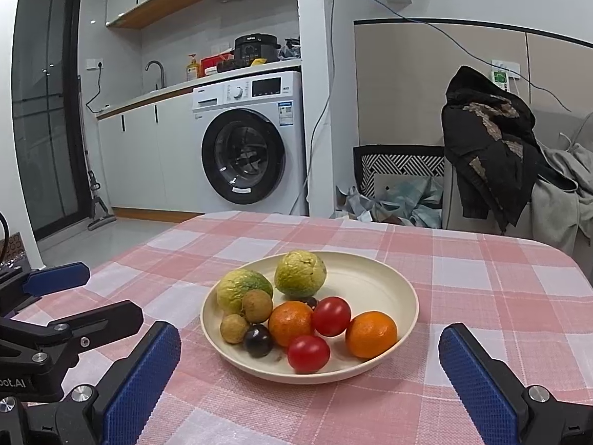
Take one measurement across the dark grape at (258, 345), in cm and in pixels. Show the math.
Physical span ≈ 2.6 cm
Edge pixels: (250, 327), (264, 356)
Apparent span = √((264 - 250)² + (356 - 327)²) = 32 px
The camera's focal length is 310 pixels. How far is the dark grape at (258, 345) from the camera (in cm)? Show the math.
Distance = focal length × physical span / apparent span = 310 × 2.6 / 32 = 25.2 cm
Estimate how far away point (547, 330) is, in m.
0.246
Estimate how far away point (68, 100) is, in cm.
188.9
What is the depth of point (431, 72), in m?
1.722
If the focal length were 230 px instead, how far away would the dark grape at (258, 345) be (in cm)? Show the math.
Distance = focal length × physical span / apparent span = 230 × 2.6 / 32 = 18.7 cm
